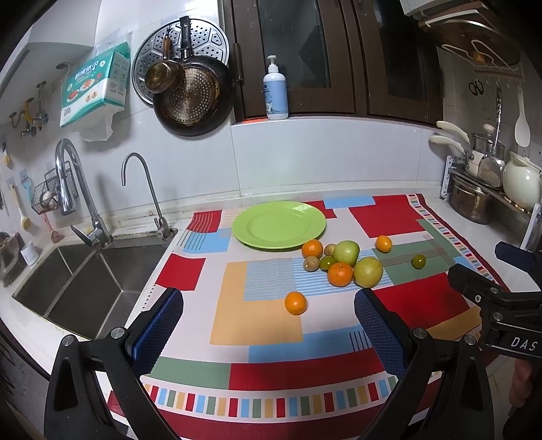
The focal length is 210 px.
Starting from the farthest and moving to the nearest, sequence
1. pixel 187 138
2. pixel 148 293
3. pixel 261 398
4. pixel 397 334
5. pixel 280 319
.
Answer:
1. pixel 187 138
2. pixel 148 293
3. pixel 280 319
4. pixel 261 398
5. pixel 397 334

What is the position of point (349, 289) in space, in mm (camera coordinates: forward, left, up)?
(309, -130, -97)

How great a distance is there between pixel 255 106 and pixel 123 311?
0.778 meters

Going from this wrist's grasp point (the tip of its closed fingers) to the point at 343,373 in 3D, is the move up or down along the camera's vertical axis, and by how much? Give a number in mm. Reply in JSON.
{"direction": "down", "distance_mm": 136}

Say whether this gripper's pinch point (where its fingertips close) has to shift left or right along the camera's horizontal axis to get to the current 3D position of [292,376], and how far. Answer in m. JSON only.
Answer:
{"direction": "right", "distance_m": 0.029}

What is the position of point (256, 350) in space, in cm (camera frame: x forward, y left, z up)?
(23.6, 1.5, -15.6)

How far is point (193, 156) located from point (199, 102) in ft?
0.525

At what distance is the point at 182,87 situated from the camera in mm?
386

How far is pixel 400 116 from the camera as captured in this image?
51.3 cm

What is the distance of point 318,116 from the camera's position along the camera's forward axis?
0.500 meters

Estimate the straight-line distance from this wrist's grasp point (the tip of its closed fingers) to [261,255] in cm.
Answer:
28.5

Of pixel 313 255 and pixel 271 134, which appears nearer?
pixel 313 255

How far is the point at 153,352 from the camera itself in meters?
0.067

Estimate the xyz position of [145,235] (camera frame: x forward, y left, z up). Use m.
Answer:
(0.562, 0.379, -0.017)

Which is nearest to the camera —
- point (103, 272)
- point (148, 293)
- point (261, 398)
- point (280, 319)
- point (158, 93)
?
point (261, 398)

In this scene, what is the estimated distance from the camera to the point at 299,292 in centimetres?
29.3

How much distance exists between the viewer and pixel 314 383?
18.8 cm

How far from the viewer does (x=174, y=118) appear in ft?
1.415

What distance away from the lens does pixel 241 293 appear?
329 millimetres

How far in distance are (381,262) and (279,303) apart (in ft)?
0.692

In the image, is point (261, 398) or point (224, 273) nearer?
point (261, 398)

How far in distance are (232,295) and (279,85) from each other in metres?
0.501

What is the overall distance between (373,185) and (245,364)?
579 mm

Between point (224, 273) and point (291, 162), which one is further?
point (291, 162)

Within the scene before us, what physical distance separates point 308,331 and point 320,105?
0.578 metres

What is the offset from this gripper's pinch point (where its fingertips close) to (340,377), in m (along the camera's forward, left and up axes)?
(0.058, -0.084, -0.139)

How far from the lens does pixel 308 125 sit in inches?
19.35
